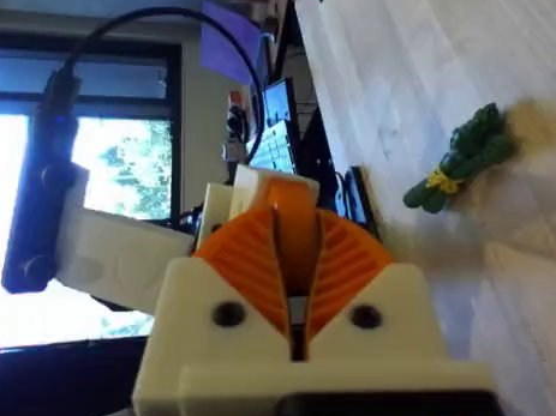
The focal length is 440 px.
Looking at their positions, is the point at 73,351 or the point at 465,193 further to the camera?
the point at 73,351

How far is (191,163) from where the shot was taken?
2870 millimetres

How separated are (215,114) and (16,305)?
1632mm

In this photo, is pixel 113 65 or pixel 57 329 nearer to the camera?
pixel 57 329

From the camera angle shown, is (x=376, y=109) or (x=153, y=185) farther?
(x=153, y=185)

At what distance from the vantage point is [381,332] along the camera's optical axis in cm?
12.6

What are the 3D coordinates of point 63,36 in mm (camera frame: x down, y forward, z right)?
(-1206, 3099, -1505)

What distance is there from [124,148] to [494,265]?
2.97 m

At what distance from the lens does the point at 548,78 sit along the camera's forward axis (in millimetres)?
235

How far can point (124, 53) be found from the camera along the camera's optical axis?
10.498ft

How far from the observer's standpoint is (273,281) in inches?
5.75

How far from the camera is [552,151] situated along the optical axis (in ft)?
0.76

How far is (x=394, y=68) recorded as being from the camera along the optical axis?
1.366 ft

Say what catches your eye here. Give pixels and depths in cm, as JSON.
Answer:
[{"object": "vegetable", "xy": [459, 160], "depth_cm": 28.2}]

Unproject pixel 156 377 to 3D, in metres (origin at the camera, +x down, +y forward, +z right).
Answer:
(0.042, 0.111, -0.030)

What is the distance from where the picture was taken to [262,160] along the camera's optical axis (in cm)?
97.5

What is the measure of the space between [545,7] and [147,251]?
0.901 ft

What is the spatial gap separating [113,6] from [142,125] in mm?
820
